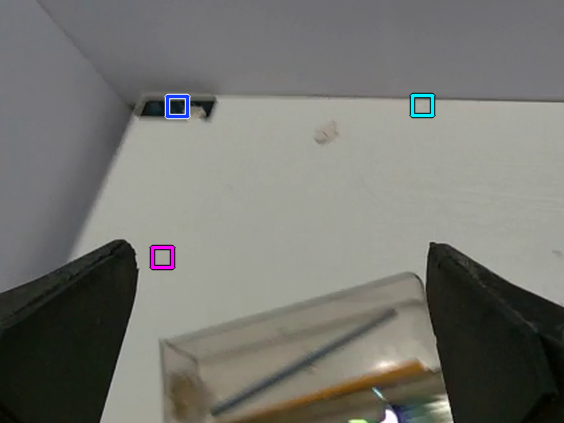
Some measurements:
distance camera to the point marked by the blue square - 0.668 metres
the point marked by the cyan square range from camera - 0.561 metres
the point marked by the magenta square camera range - 0.569 metres
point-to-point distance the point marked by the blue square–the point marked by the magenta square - 0.208 metres
